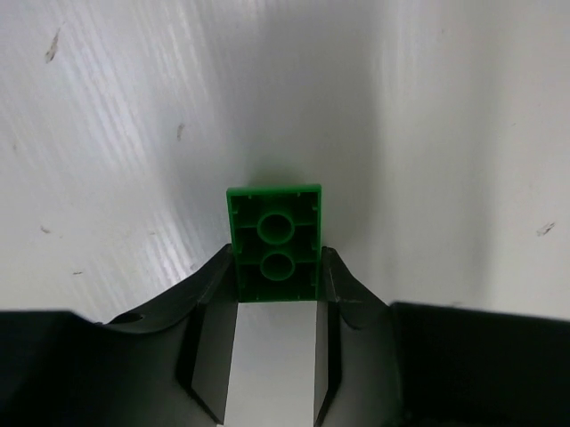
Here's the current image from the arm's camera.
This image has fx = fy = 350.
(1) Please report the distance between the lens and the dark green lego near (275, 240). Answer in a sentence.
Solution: It's 126 millimeters away.
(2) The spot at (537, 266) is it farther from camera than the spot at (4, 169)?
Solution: yes
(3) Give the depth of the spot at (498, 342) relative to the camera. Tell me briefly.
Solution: 32 millimeters.
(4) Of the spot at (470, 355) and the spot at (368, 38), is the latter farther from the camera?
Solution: yes
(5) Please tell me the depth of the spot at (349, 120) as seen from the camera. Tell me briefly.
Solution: About 127 millimeters.
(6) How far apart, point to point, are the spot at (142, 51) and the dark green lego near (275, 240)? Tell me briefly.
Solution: Close to 79 millimeters.
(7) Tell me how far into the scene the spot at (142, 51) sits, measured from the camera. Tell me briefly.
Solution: Looks like 116 millimeters.
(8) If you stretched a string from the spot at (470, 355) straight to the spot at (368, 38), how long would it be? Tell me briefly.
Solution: ~110 millimeters
